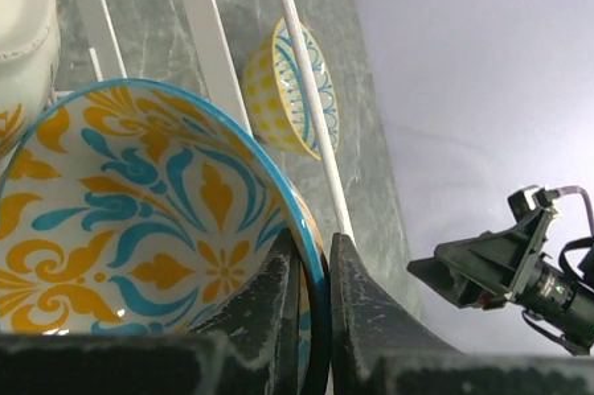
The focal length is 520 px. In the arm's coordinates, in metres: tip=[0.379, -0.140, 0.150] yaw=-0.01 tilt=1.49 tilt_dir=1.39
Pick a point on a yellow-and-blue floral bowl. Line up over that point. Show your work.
Yellow-and-blue floral bowl: pixel (139, 209)
Spot straight below the gripper: (182, 271)
Error right in the image ≈ -0.017 m
Error up in the image ≈ 0.016 m
Image right, in the arm's axes = (cos(yaw), sin(yaw)) = (cos(-0.01), sin(-0.01)) = (1.000, -0.010)
Image up, in the arm's axes = (-sin(yaw), cos(yaw)) = (0.010, 1.000)
Move = error right × image right + error up × image up = -0.017 × (1.000, -0.010) + 0.016 × (0.010, 1.000) = (-0.017, 0.016) m
New position = tip + move = (0.379, -0.140) + (-0.017, 0.016) = (0.362, -0.124) m
Length of the move = √((-0.017)² + 0.016²) = 0.023 m
Lined up before the move (within 0.02 m)? 0.023 ≥ 0.02, so no
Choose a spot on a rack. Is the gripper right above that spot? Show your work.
Rack: pixel (197, 7)
Spot straight below the gripper: (182, 271)
Error right in the image ≈ -0.018 m (as if seen from straight overhead; perspective puts the point's pixel right of the landing spot)
Error up in the image ≈ 0.102 m
Image right, in the arm's axes = (cos(yaw), sin(yaw)) = (cos(-0.01), sin(-0.01)) = (1.000, -0.010)
Image up, in the arm's axes = (-sin(yaw), cos(yaw)) = (0.010, 1.000)
Move = error right × image right + error up × image up = -0.018 × (1.000, -0.010) + 0.102 × (0.010, 1.000) = (-0.017, 0.102) m
New position = tip + move = (0.379, -0.140) + (-0.017, 0.102) = (0.362, -0.038) m
Length of the move = √((-0.017)² + 0.102²) = 0.103 m
Lined up (within 0.02 m)? 0.103 ≥ 0.02, so no
